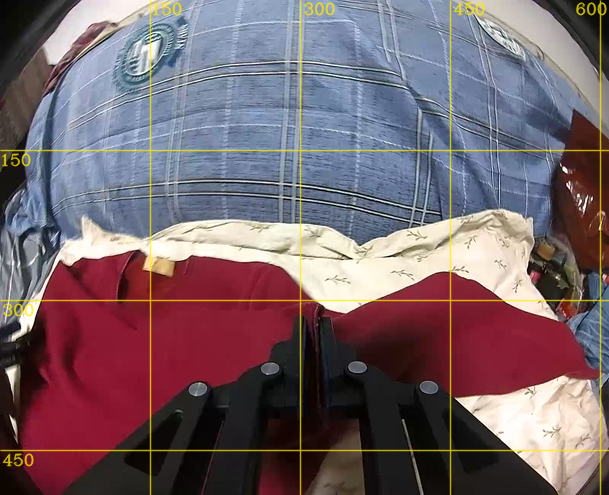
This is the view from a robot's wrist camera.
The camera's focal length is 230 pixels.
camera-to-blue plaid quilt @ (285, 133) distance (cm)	24.1
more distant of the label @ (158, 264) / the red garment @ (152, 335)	label
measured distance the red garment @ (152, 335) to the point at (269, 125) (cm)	25.3
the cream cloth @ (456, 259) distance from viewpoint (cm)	23.3
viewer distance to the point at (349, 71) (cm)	20.4
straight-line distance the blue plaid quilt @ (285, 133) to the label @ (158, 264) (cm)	21.7
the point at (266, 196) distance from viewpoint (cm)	27.0
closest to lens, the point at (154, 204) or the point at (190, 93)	point at (190, 93)
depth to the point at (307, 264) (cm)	27.2
